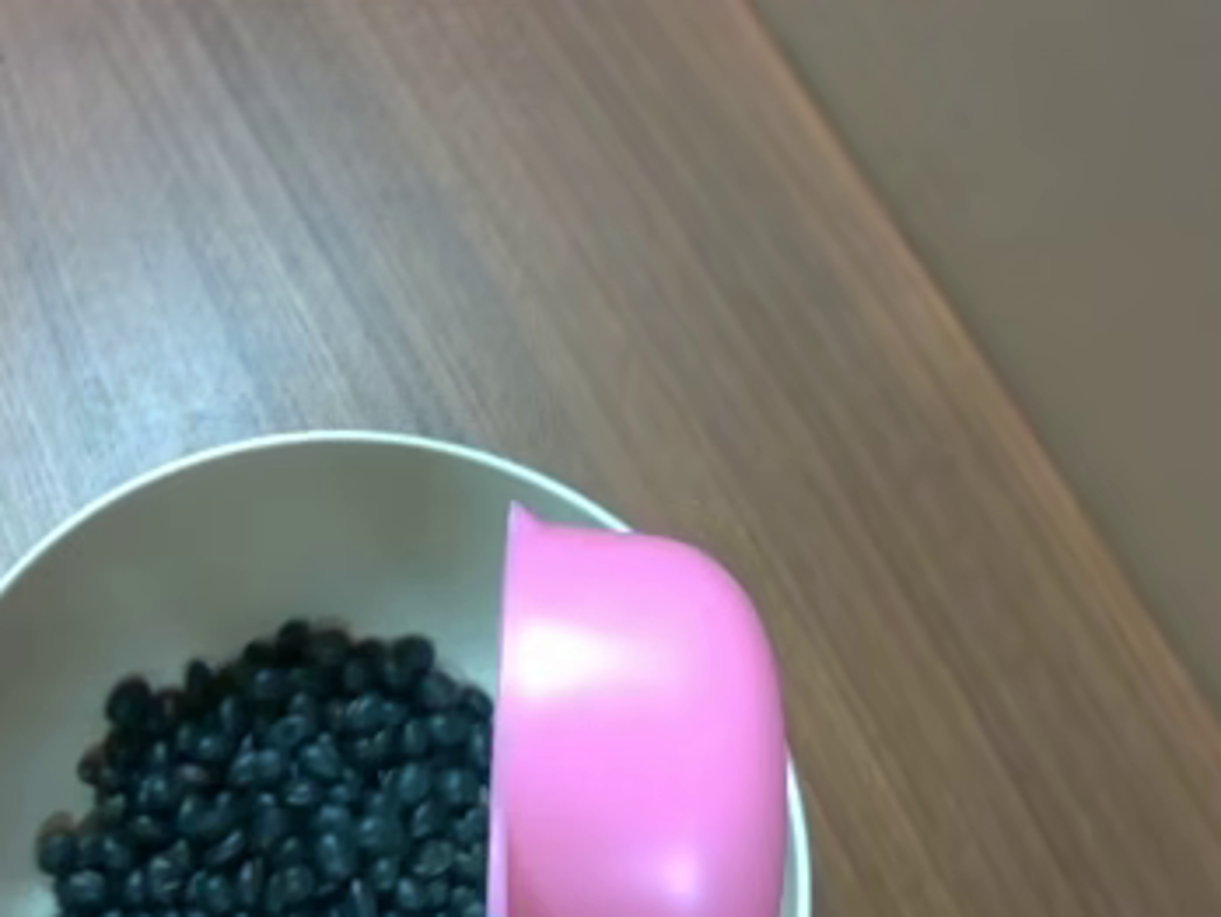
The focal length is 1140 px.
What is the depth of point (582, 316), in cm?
40.3
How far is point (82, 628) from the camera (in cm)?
23.5
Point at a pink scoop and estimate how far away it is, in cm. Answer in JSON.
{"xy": [638, 726], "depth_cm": 12.4}
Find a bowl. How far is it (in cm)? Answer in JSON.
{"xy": [309, 523], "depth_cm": 25.1}
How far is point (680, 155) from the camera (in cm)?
44.9
